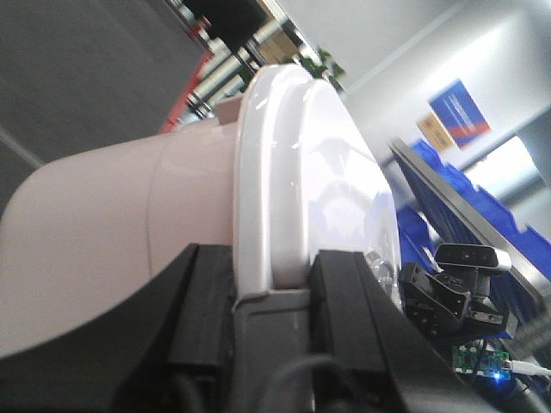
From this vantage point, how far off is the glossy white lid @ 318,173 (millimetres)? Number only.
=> 136
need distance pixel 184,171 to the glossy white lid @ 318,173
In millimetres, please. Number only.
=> 45
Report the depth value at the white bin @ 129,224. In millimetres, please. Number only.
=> 144
